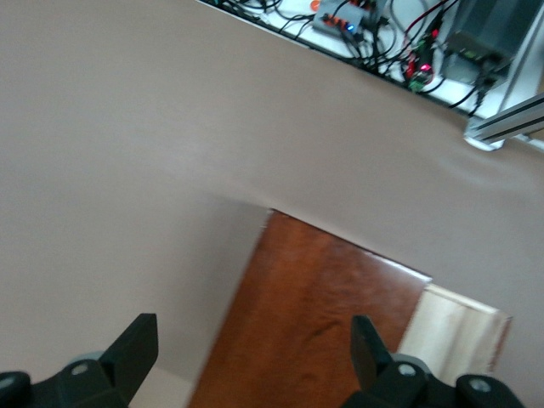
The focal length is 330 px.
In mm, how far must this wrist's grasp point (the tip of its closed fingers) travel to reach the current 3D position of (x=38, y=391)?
89

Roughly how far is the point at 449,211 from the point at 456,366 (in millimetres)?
305

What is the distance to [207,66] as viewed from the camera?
0.714m

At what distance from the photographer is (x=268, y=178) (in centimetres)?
70.4

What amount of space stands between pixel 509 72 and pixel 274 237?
0.568 metres

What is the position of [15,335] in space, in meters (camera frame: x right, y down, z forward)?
(-0.559, 0.276, 0.706)

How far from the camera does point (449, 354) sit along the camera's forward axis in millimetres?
571

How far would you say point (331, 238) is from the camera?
486 millimetres

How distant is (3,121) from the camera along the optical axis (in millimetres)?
719

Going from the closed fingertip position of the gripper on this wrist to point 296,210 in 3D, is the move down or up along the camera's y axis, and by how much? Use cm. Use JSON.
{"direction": "up", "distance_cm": 5.7}

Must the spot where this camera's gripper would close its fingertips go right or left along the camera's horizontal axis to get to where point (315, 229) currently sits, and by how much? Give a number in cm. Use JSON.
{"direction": "right", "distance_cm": 7.1}

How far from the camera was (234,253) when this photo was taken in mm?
701

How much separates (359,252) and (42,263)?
669 mm

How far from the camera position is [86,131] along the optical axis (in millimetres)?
715

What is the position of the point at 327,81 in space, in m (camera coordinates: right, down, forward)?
(0.114, -0.273, 0.708)

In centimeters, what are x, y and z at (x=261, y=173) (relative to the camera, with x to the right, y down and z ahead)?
(-2.8, -7.2, 70.5)

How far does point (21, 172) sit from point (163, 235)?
34.5 centimetres

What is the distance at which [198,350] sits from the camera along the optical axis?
27.47 inches

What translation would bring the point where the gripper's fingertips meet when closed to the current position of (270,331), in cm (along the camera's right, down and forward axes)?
(0.5, 12.0, 32.0)

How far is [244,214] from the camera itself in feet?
2.307

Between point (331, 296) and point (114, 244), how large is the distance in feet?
1.599

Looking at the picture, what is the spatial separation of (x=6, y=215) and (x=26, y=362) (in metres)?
0.321
